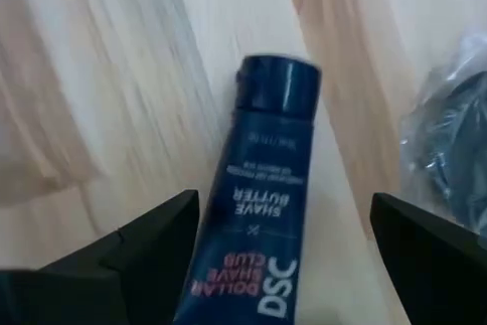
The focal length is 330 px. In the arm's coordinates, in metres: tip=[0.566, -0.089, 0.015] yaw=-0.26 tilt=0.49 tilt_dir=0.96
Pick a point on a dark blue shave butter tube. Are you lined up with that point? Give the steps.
Dark blue shave butter tube: pixel (239, 289)
Going straight down, the gripper lands at: (286, 205)
Error right in the picture: about -0.017 m
Error up in the picture: about -0.023 m
Picture right, in the arm's axes = (cos(yaw), sin(yaw)) = (cos(-0.26), sin(-0.26)) = (0.966, -0.257)
Picture up, in the arm's axes = (-sin(yaw), cos(yaw)) = (0.257, 0.966)
Move = error right * picture right + error up * picture up = -0.017 * (0.966, -0.257) + (-0.023) * (0.257, 0.966) = (-0.022, -0.018) m
Target = tip + move = (0.566, -0.089) + (-0.022, -0.018) = (0.544, -0.107) m
Length of the move = sqrt((-0.022)^2 + (-0.018)^2) = 0.028 m
Lined up (within 0.02 m)? 0.028 >= 0.02, so no
